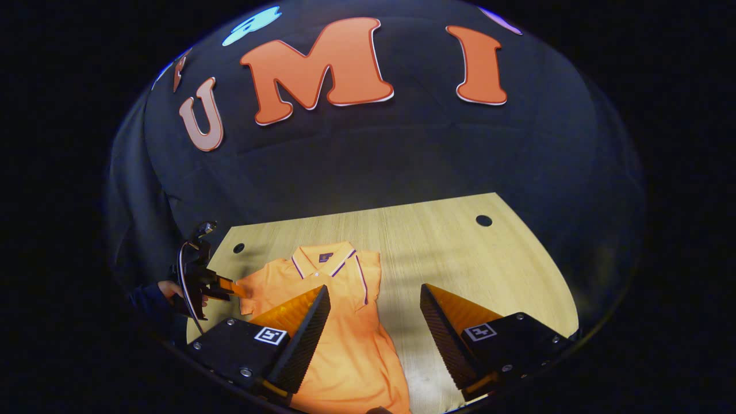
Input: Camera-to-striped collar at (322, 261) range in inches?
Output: approx. 17.0 inches
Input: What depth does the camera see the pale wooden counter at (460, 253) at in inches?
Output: approx. 15.6 inches
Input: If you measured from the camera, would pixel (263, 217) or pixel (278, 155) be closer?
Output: pixel (278, 155)
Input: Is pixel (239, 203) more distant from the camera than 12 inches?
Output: yes
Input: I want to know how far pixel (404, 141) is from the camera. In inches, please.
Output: approx. 17.6 inches
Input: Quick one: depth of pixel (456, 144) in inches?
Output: approx. 17.4 inches
